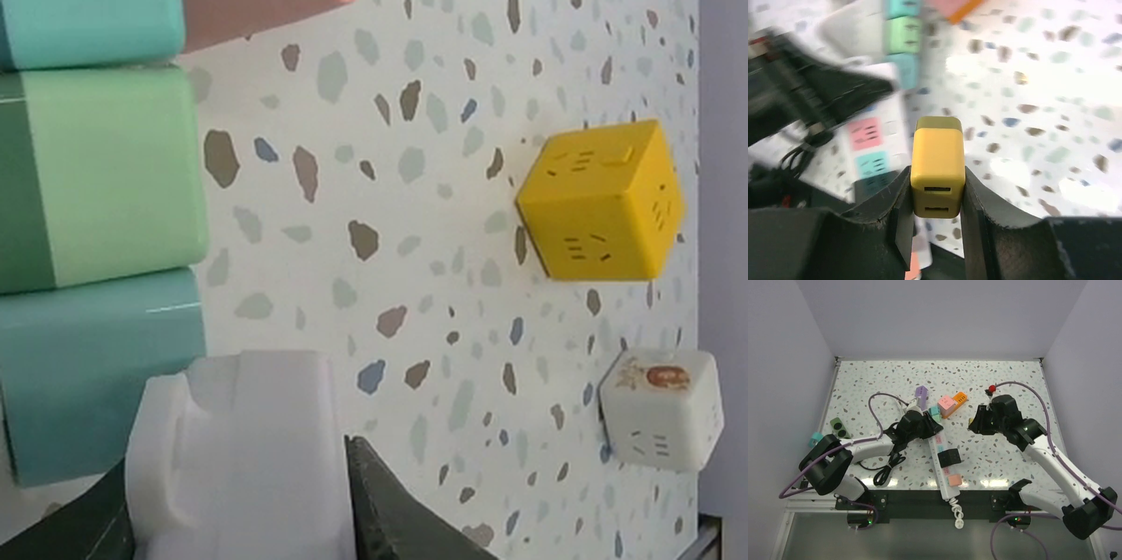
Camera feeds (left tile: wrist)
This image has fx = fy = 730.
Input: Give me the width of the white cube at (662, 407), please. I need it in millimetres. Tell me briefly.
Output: My estimate is 74 mm.
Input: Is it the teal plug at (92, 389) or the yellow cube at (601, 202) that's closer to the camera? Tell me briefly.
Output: The teal plug is in front.
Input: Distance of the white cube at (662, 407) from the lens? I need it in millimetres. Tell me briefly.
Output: Its depth is about 434 mm.
